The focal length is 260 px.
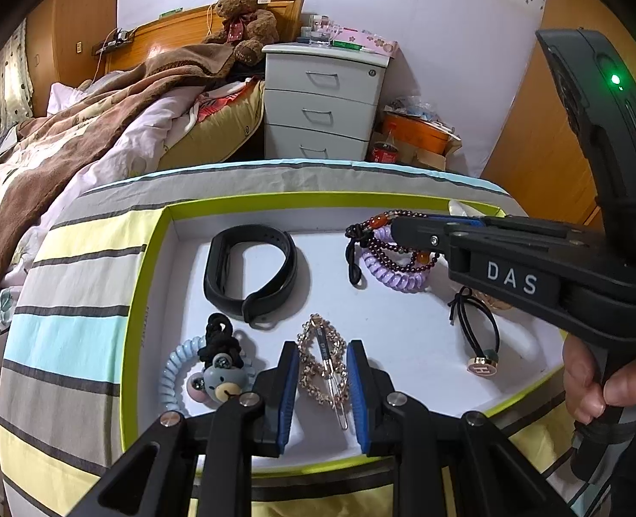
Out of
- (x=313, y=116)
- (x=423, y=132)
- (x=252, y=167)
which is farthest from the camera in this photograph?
(x=423, y=132)

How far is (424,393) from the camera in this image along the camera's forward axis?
0.400 ft

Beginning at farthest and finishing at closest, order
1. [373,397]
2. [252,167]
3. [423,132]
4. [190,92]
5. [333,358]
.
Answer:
[423,132] → [190,92] → [252,167] → [333,358] → [373,397]

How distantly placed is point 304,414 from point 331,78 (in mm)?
875

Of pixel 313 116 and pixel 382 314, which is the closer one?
pixel 382 314

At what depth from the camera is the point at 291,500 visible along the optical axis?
0.271 ft

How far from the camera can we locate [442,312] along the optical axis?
15.8cm

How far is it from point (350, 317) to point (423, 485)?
4.35 inches

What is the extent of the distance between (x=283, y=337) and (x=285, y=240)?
0.061 meters

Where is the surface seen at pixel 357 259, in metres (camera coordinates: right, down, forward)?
(0.027, 0.001, 0.176)

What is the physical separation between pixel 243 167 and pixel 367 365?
21.9 centimetres

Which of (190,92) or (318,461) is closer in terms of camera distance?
(318,461)

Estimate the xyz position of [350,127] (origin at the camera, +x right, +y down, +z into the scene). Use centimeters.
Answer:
(10.7, -44.9, 81.5)

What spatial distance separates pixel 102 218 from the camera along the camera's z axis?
0.185 metres

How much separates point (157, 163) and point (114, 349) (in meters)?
0.509

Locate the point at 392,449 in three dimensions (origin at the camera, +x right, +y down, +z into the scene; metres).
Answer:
(0.022, 0.056, 0.060)

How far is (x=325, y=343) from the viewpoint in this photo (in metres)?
0.131

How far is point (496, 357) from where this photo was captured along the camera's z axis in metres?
0.124

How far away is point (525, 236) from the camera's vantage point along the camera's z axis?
0.254 feet

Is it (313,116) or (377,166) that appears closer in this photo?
(377,166)

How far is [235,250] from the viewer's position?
171mm

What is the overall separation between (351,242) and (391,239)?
2.7 centimetres

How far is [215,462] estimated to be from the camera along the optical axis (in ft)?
0.155
